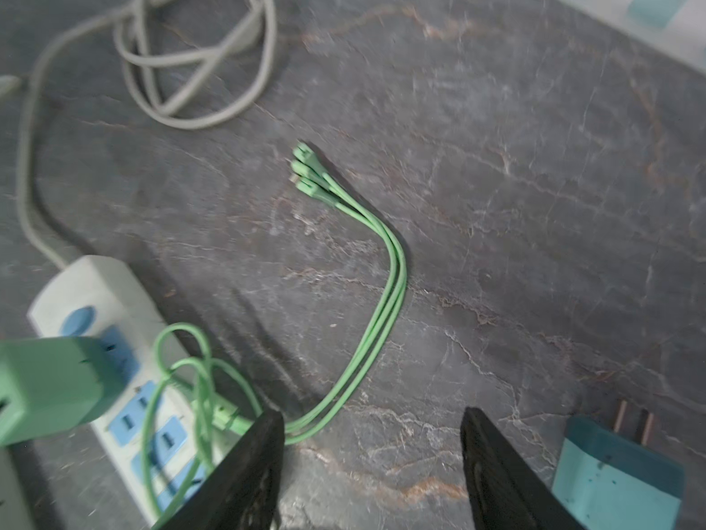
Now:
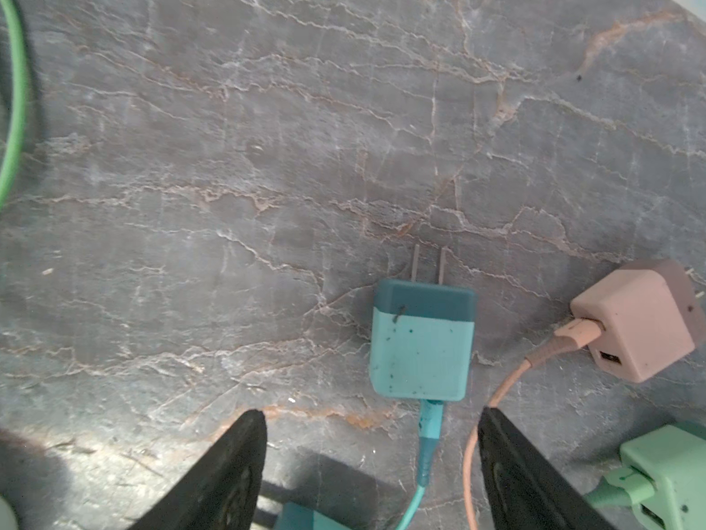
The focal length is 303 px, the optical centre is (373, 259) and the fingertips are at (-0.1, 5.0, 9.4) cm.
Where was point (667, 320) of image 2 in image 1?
out of view
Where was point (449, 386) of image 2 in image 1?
out of view
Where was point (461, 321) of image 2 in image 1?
[668, 494]
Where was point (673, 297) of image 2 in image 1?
out of view
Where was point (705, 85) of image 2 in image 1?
out of view
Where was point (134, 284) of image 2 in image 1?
[381, 351]
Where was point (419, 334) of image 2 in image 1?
[622, 489]
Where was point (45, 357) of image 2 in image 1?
[317, 382]
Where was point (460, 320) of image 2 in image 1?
[668, 493]
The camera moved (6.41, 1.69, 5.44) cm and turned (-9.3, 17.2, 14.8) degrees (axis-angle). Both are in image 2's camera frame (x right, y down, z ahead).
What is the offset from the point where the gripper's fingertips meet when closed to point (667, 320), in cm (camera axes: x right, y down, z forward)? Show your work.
Match in image 1: out of view, so can't triangulate
Depth: about 14.1 cm
Right of the camera = (x - centre x) * depth / focal length = (667 - 373) * 14.1 / 303 = 13.7 cm
Down from the camera = (y - centre y) * depth / focal length = (320 - 259) * 14.1 / 303 = 2.8 cm
Offset = (right, down, depth) - fingertips = (13.7, 2.8, 14.1) - (-0.1, 5.0, 9.4) = (13.8, -2.2, 4.7) cm
If I closed now, would that point be between the fingertips? no
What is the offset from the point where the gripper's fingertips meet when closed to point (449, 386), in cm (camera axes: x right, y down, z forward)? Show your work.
Match in image 1: out of view, so can't triangulate
Depth: about 12.6 cm
Right of the camera: about 3.2 cm
Down from the camera: about 5.0 cm
Offset = (right, down, depth) - fingertips = (3.2, 5.0, 12.6) - (-0.1, 5.0, 9.4) = (3.3, 0.0, 3.2) cm
If I closed now, would that point be between the fingertips? no
